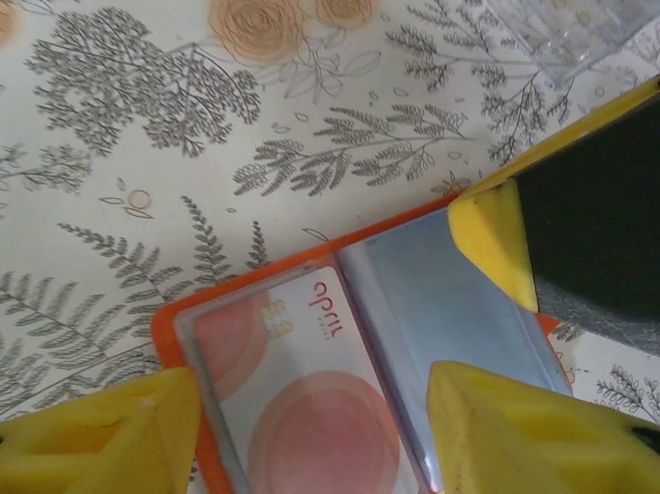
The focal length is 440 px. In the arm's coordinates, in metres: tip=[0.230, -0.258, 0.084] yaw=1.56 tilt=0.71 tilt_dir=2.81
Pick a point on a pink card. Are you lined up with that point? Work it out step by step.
Pink card: at (310, 421)
Going straight down, the gripper lands at: (265, 360)
Offset right in the picture ≈ 0.016 m
Offset up in the picture ≈ -0.022 m
Picture right, in the arm's axes = (cos(yaw), sin(yaw)) = (cos(1.56), sin(1.56)) = (0.011, 1.000)
Picture up, in the arm's axes = (-sin(yaw), cos(yaw)) = (-1.000, 0.011)
Move = offset right × picture right + offset up × picture up = 0.016 × (0.011, 1.000) + (-0.022) × (-1.000, 0.011) = (0.022, 0.016) m
New position = tip + move = (0.230, -0.258) + (0.022, 0.016) = (0.252, -0.242) m
Length of the move = √(0.022² + 0.016²) = 0.027 m
Lined up (within 0.02 m)? 0.027 ≥ 0.02, so no
